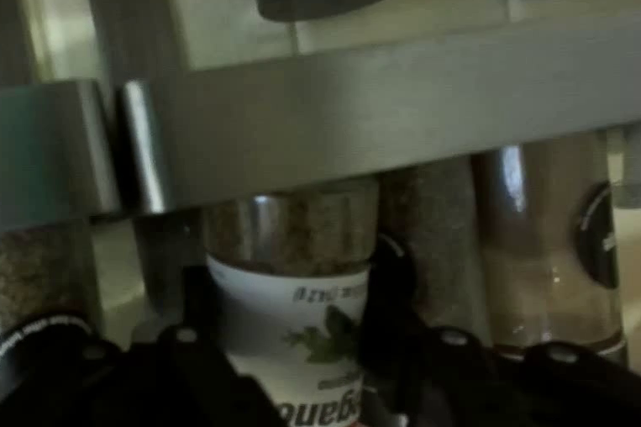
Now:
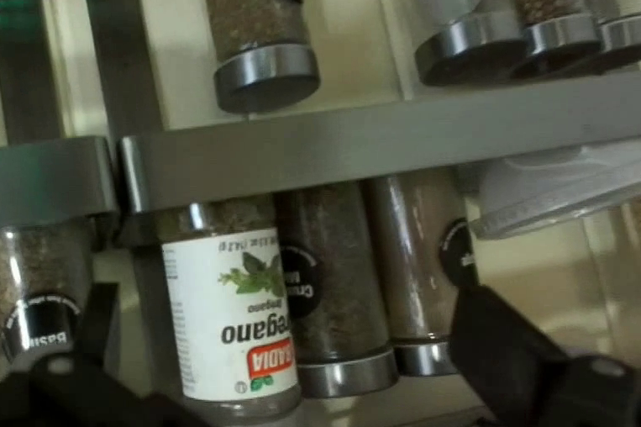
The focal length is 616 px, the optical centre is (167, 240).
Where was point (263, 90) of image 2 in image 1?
out of view
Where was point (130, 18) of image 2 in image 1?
out of view
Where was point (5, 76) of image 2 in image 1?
out of view
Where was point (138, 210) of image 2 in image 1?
[156, 209]
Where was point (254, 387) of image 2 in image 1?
out of view
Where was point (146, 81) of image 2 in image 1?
out of view
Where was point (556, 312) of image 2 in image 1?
out of view
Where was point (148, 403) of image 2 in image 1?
on the gripper
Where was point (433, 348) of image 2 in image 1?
hidden
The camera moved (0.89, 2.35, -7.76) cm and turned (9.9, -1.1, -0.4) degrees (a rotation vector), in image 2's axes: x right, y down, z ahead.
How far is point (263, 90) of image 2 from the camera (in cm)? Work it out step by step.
Same point in image 1: out of view, so can't triangulate
Depth ≈ 25.8 cm
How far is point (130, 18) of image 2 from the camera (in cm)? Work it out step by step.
Same point in image 1: out of view, so can't triangulate
Depth ≈ 29.2 cm
